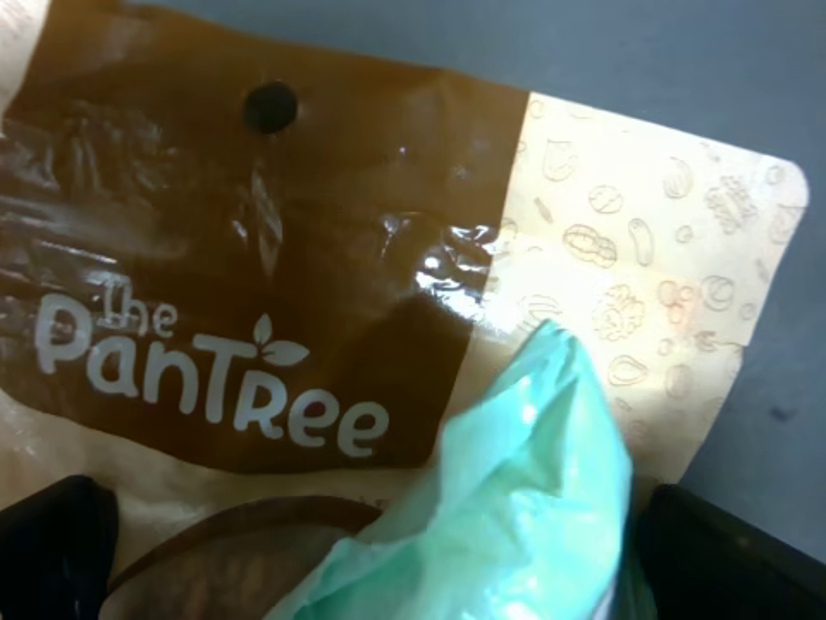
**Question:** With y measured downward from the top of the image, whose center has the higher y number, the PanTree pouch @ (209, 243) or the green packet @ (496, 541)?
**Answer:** The green packet

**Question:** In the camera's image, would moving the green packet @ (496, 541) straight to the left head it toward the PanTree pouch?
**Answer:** Yes

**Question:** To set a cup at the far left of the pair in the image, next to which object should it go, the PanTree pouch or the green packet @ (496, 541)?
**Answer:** The PanTree pouch

